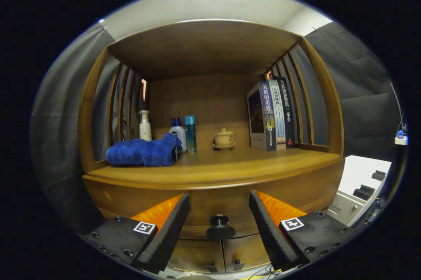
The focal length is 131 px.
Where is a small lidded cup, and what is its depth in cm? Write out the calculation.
Pixel: (224, 138)
Edges: (214, 139), (234, 139)
Size in the image = 234 - 214 = 20 px
True size ≈ 6.7 cm
Distance = focal length · true size / size in the image = 131 · 6.7 / 20 = 43.9 cm
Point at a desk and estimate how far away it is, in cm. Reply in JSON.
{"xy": [238, 165], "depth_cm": 23.6}
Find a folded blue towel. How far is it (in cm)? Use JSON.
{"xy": [142, 152], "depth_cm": 22.6}
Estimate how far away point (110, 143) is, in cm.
24.4
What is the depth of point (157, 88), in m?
0.479
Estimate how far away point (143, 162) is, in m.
0.237
